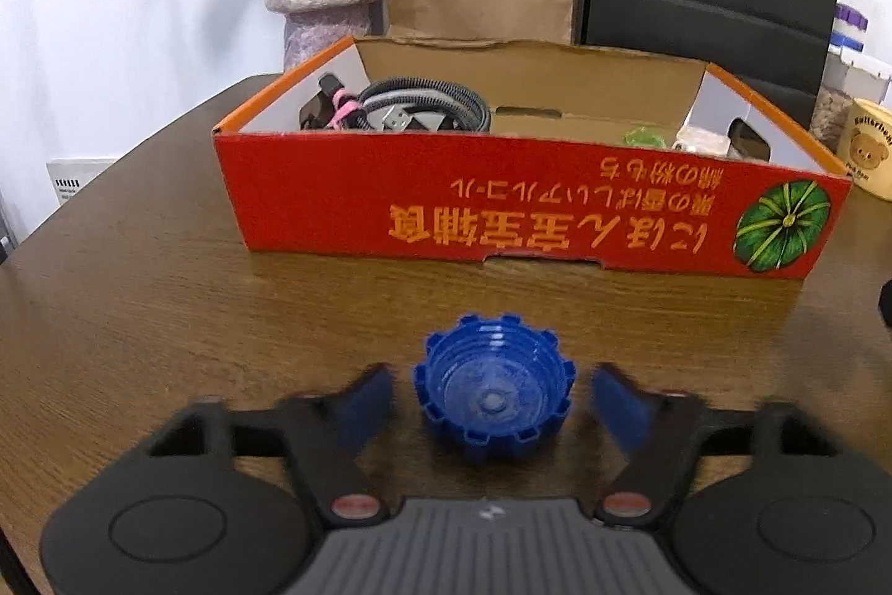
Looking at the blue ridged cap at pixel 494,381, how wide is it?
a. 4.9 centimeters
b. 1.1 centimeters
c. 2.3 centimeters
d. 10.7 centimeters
a.
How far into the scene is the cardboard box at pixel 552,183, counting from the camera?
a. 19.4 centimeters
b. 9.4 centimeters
a.
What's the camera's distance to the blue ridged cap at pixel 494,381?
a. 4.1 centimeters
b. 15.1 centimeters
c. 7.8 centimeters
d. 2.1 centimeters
b.
